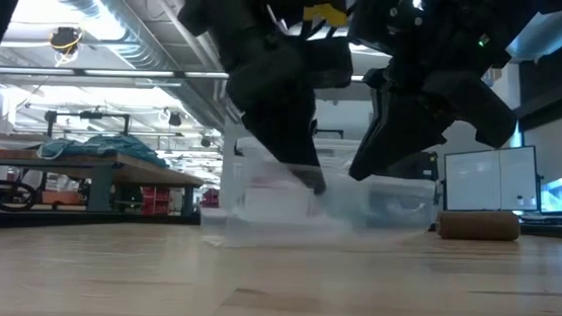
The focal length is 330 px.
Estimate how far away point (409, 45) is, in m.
0.239
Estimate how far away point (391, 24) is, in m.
0.216
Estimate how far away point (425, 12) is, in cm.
21.5
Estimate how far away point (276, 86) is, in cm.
24.4
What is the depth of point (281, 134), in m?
0.283
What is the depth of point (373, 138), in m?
0.274
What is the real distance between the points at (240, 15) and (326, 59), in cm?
8.6
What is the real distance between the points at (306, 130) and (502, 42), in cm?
16.0
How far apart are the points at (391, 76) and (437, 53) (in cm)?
5.3
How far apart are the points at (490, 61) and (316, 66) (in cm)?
13.7
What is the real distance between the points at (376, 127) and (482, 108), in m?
0.107
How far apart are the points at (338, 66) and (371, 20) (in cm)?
6.2
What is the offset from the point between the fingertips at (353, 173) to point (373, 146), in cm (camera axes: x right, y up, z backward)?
1.3, 2.2, 2.1
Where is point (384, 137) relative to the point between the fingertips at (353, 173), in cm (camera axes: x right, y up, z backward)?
2.1, 2.9, 2.4
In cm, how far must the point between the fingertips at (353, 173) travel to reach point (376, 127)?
4.5
